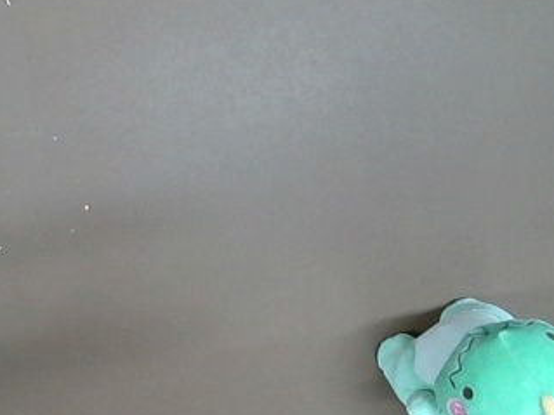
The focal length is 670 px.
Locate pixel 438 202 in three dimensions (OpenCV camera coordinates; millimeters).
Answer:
(136, -4, 594)

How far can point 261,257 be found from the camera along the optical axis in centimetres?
57.4

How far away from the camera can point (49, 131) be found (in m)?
0.53

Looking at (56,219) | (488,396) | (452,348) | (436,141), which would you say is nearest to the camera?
(488,396)

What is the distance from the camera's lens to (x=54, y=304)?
0.55m

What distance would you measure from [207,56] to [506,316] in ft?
1.03

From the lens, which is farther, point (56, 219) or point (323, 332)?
point (323, 332)

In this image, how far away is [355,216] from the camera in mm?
584

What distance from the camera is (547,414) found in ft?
1.41

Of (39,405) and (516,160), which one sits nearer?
(39,405)

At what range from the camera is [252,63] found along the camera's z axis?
555mm

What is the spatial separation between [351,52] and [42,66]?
0.831 ft

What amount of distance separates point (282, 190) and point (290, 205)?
1.5 centimetres

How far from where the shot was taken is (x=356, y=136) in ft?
1.89

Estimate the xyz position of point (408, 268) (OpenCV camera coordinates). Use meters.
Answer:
(0.112, 0.053, 0.596)

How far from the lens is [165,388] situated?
22.57 inches

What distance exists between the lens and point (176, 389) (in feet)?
1.89

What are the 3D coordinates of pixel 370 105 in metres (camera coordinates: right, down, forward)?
(0.077, -0.085, 0.575)

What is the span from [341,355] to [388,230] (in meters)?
0.12

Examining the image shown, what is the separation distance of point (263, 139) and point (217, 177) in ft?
0.16

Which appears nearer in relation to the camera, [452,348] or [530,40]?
[452,348]

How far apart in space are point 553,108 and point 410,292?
197 mm

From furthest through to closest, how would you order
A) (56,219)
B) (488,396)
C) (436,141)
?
(436,141) > (56,219) > (488,396)
